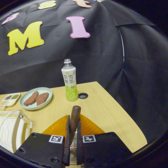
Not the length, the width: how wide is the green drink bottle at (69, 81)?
It measures about 0.046 metres.

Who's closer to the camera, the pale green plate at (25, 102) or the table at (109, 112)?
The table is the nearer one.

